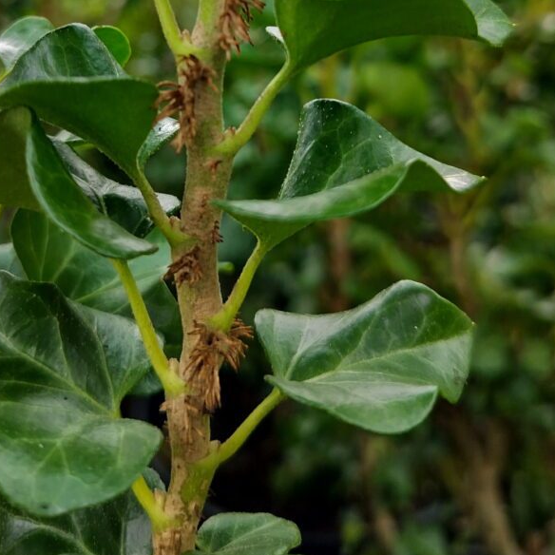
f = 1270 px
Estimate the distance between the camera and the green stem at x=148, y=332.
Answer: 9.8 inches.
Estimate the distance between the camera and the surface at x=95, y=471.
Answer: 8.3 inches.
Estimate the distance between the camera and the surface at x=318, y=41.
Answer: 8.9 inches.
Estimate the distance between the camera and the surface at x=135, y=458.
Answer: 8.4 inches.
